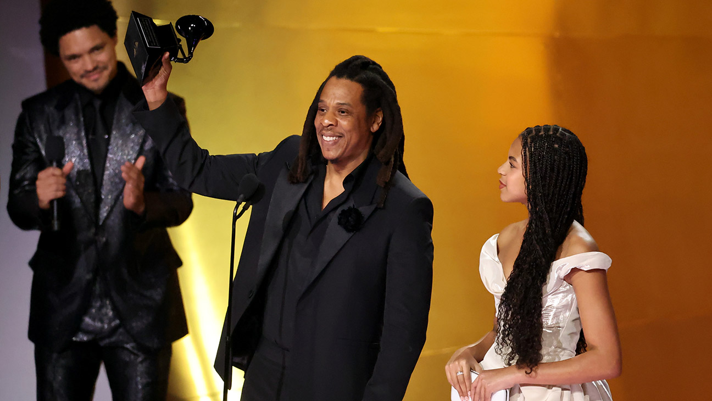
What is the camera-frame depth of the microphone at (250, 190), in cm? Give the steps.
Edges: (251, 173), (251, 204)
Real span parallel to the image plane ~ 7.3 cm
Span in the image = 204 - 173 = 31 px
Focal length ~ 5560 px
Depth = focal length * real span / span in the image = 5560 * 7.3 / 31 = 1309.3 cm
